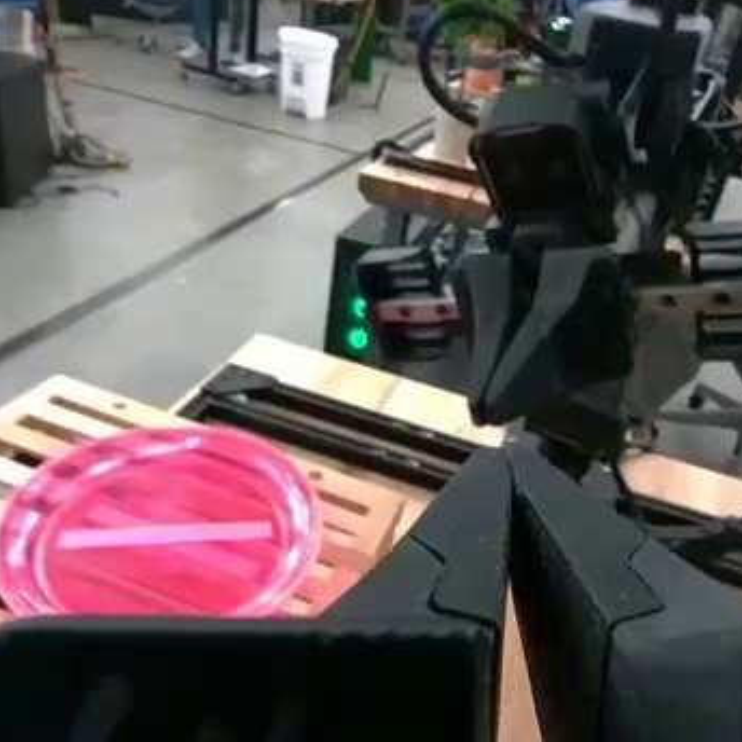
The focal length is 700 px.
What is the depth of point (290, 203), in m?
3.823
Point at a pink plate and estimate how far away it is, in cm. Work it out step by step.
Position in the image: (158, 525)
Edges: (1, 519), (320, 523)
Size in pixels = sqrt((320 - 1)**2 + (523 - 519)**2) = 319 px
True size ~ 15.6 cm
Distance from the camera = focal length * true size / size in pixels = 700 * 15.6 / 319 = 34.2 cm
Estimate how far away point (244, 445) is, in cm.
41.7
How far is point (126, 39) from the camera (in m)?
5.800
